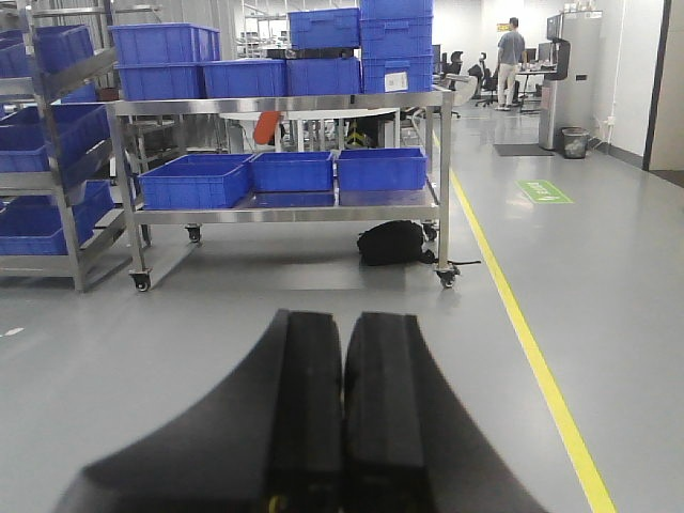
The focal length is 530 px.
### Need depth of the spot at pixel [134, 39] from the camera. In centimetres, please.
approximately 215 centimeters

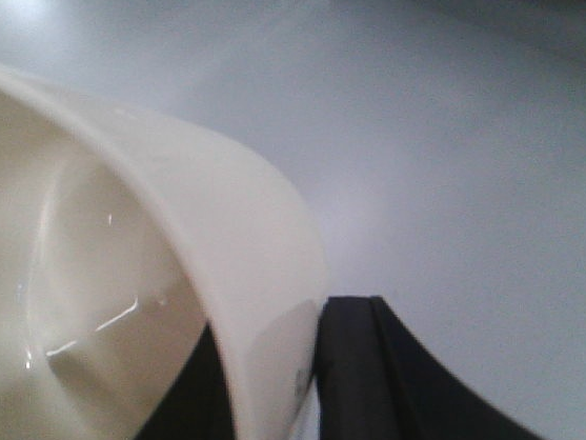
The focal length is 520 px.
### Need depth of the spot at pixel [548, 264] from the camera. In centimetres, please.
approximately 113 centimeters

